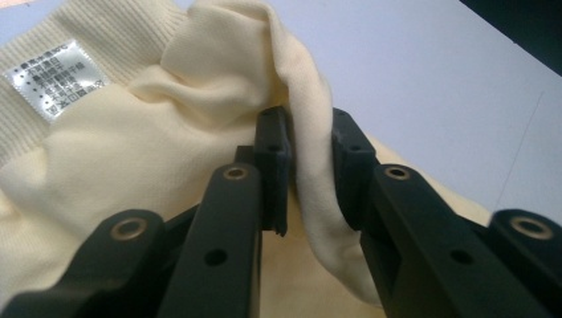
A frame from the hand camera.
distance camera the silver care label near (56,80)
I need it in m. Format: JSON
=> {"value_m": 0.136}
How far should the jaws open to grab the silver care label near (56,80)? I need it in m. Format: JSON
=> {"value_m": 0.034}
